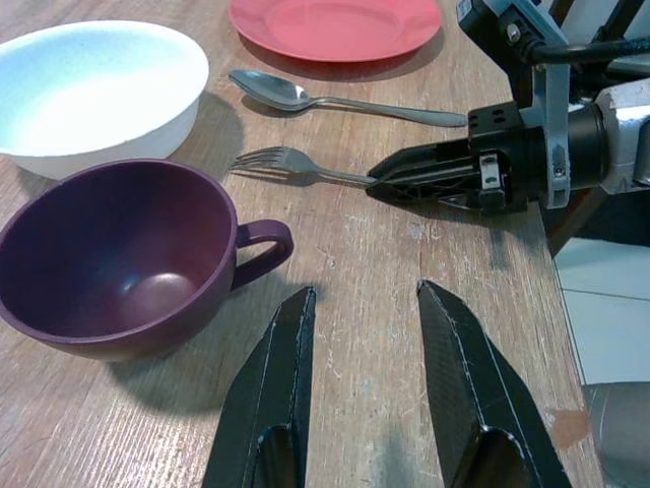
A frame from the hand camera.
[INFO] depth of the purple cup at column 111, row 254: 21 centimeters.
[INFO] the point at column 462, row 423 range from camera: 7 centimeters.
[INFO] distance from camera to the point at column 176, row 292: 22 centimeters.
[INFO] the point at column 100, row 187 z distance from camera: 20 centimeters.
